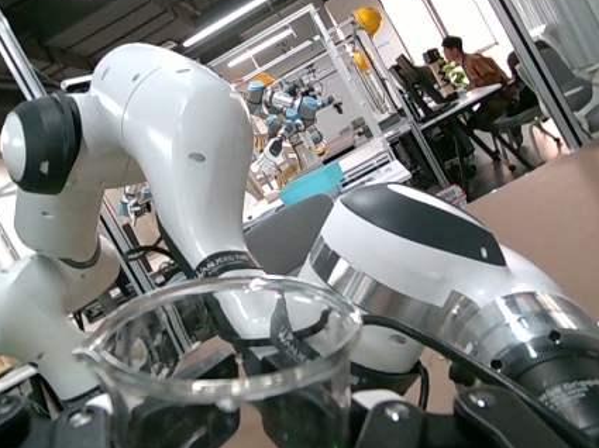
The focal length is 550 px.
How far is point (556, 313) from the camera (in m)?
0.29
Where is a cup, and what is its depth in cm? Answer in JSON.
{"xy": [196, 388], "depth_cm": 9.7}
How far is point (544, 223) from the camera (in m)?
1.00
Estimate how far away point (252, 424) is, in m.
0.10
